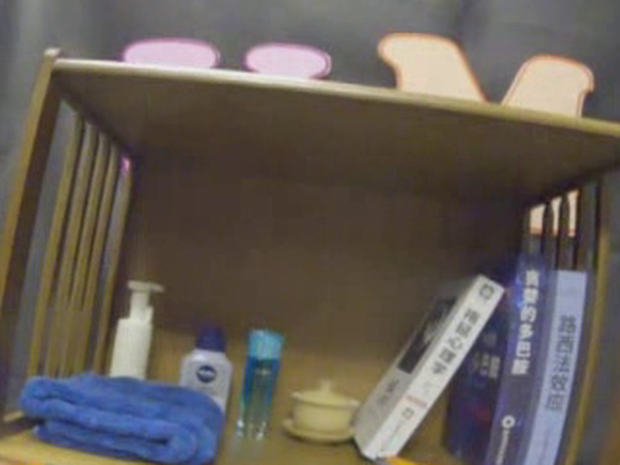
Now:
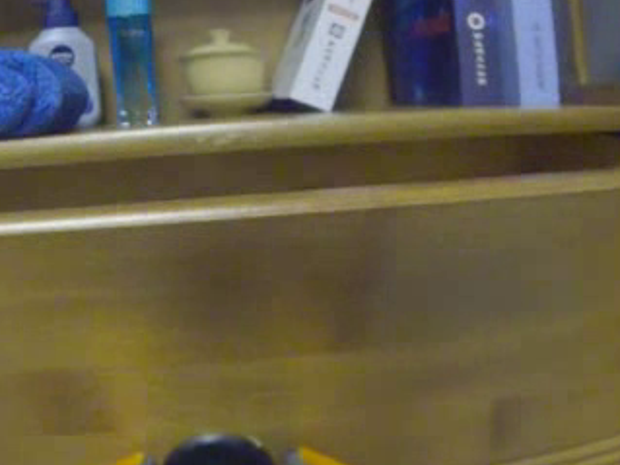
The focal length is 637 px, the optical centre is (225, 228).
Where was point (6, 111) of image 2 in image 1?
[180, 455]
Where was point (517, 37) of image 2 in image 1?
[532, 438]
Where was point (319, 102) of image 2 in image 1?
[384, 456]
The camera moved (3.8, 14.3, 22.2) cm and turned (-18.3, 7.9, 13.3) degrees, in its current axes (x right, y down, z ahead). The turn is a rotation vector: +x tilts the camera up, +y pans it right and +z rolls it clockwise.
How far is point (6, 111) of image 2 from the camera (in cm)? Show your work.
Match in image 1: (180, 455)
Lens distortion: too large to triangulate
Depth by eye ≈ 33.3 cm
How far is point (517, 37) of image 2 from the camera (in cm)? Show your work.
Match in image 1: (532, 438)
Lens distortion: too large to triangulate
Depth by eye ≈ 40.9 cm
